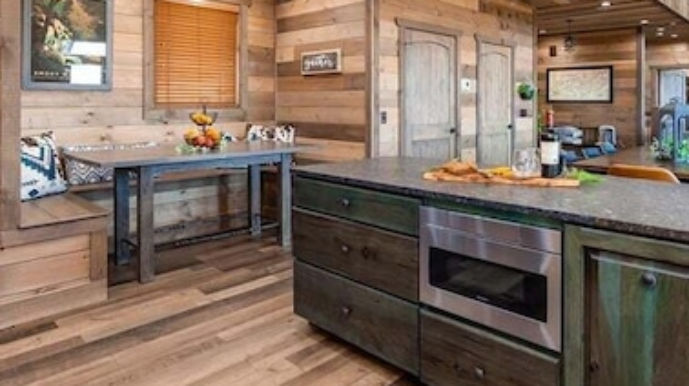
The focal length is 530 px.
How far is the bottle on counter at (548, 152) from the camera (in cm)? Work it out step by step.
Edges: (549, 127), (551, 178)
True span ≈ 21.8 cm
Apparent span = √((551 − 549)² + (178 − 127)²) = 51 px
Distance = focal length × true span / apparent span = 530 × 21.8 / 51 = 226.5 cm
